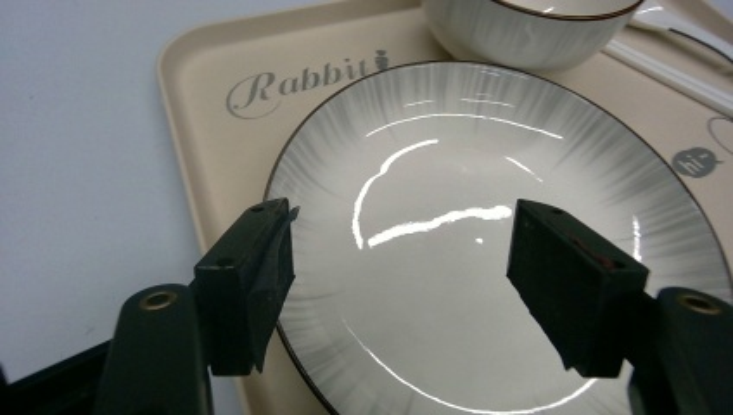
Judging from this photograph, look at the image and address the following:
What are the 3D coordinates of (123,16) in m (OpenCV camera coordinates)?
(-0.154, -0.121, 0.235)

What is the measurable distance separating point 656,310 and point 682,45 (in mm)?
298

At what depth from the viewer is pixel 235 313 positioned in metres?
0.069

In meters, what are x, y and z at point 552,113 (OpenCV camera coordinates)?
(0.098, -0.050, 0.197)

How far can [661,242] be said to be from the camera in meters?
0.176

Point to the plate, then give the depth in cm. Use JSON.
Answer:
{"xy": [448, 173], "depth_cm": 19.7}

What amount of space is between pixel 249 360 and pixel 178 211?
0.125m

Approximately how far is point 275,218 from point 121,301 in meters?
0.109

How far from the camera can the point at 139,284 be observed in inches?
6.19

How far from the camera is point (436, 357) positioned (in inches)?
6.00

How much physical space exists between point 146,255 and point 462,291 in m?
0.140

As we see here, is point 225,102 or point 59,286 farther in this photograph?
point 225,102

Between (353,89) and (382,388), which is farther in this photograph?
(353,89)

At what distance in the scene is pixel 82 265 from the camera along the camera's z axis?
0.521ft

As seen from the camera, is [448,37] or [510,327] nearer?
[510,327]

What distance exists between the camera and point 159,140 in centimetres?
19.3

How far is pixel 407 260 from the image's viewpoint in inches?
6.75

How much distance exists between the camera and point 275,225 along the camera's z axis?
0.285ft
